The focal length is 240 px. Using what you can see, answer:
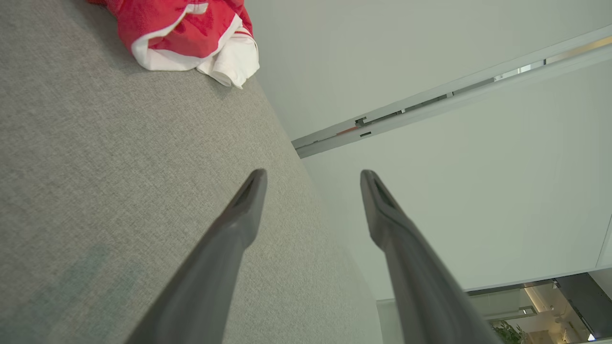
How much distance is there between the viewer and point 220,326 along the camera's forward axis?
0.06 m

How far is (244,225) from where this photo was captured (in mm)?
80

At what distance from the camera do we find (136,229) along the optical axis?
15.3 cm

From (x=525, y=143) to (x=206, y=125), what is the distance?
87.9cm

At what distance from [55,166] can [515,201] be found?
1.09m

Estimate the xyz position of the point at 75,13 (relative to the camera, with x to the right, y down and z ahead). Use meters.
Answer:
(-0.161, -0.106, 0.152)

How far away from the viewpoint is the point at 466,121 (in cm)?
66.9

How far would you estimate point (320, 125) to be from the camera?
732mm

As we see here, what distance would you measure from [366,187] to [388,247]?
0.03 meters

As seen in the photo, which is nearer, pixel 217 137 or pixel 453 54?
pixel 217 137

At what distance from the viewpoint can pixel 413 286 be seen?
6.1 cm

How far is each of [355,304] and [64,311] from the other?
51.3 cm

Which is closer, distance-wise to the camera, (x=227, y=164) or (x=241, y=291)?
(x=241, y=291)

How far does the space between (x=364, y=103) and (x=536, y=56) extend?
44.2cm

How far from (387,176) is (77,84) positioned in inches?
30.64

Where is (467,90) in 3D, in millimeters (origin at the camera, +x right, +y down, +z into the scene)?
(445, -206, 631)

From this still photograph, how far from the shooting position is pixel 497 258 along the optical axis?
36.27 inches

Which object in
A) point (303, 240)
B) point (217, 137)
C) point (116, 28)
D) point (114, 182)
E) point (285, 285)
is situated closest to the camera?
point (114, 182)

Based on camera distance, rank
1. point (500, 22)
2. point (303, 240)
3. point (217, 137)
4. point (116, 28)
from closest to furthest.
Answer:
1. point (116, 28)
2. point (217, 137)
3. point (303, 240)
4. point (500, 22)

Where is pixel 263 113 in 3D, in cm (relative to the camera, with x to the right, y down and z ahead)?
(-6.7, -8.1, 37.0)

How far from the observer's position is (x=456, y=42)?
0.57 m

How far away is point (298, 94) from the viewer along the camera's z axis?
27.22 inches

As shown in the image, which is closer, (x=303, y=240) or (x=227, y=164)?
(x=227, y=164)
